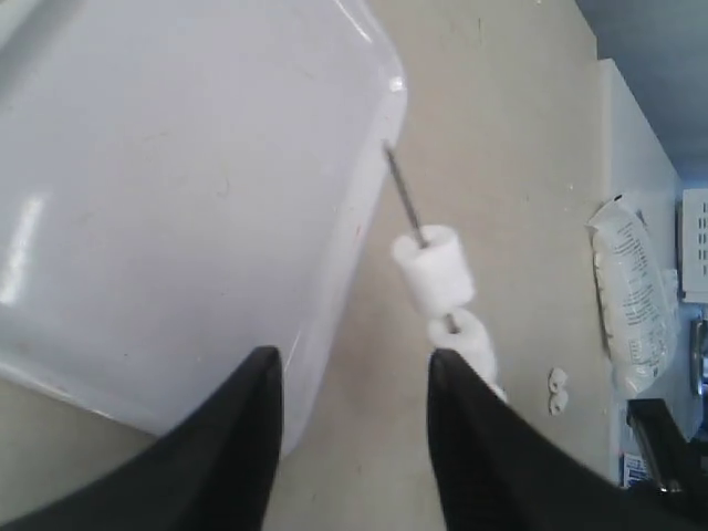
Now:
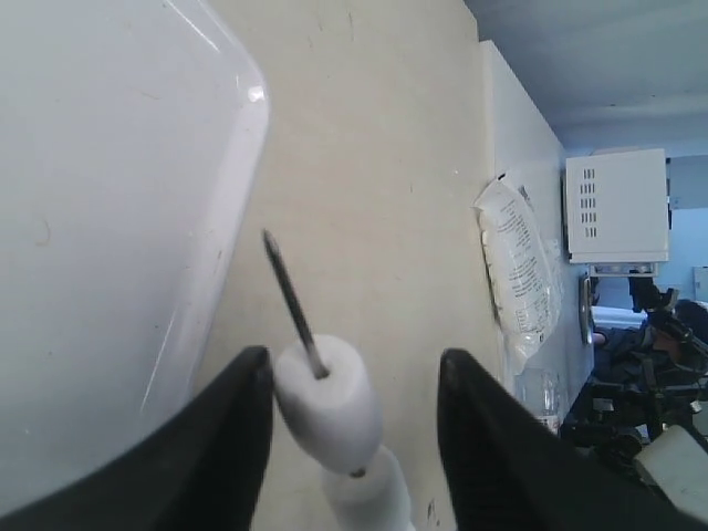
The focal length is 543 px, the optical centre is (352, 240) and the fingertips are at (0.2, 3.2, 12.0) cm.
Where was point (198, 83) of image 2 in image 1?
[349, 70]
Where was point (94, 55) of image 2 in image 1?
[269, 35]
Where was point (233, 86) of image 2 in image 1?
[377, 76]
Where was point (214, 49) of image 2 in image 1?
[364, 40]
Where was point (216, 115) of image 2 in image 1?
[361, 101]
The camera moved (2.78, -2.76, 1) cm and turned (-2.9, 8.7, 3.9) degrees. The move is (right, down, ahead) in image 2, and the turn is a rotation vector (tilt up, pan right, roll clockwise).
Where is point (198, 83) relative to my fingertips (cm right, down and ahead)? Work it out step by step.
Same point in image 1: (349, 70)
Lens distortion: small
With the camera's turn undone = (349, 70) rotated by (2.9, -8.7, -3.9) degrees = (252, 40)
Disparity in x = 252 - 198 = 54 px
Pixels from centre = 252 - 352 = -100 px
Depth = (focal length * move right - pixels from centre * move ahead) / disparity = (543 * 2.78 - (-100) * 1) / 54 = (1509.54 - (-100)) / 54 = 1609.54 / 54 = 29.8 cm
Right of the camera = (x - centre x) * depth / focal length = (198 - 352) * 29.8 / 543 = -8.5 cm
Down from the camera = (y - centre y) * depth / focal length = (83 - 240) * 29.8 / 543 = -8.6 cm
Offset = (right, down, depth) - fingertips = (-8.5, -8.6, 29.8) - (0.2, 3.2, 12.0) = (-8.7, -11.8, 17.8) cm
Between the fingers? no
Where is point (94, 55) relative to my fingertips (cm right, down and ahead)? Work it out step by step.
Same point in image 1: (269, 35)
Lens distortion: small
With the camera's turn undone = (269, 35) rotated by (2.9, -8.7, -3.9) degrees = (163, 4)
Disparity in x = 163 - 94 = 69 px
Pixels from centre = 163 - 352 = -189 px
Depth = (focal length * move right - pixels from centre * move ahead) / disparity = (543 * 2.78 - (-189) * 1) / 69 = (1509.54 - (-189)) / 69 = 1698.54 / 69 = 24.6 cm
Right of the camera ≈ -11.5 cm
Down from the camera ≈ -8.2 cm
Offset = (right, down, depth) - fingertips = (-11.5, -8.2, 24.6) - (0.2, 3.2, 12.0) = (-11.7, -11.4, 12.6) cm
Between the fingers? no
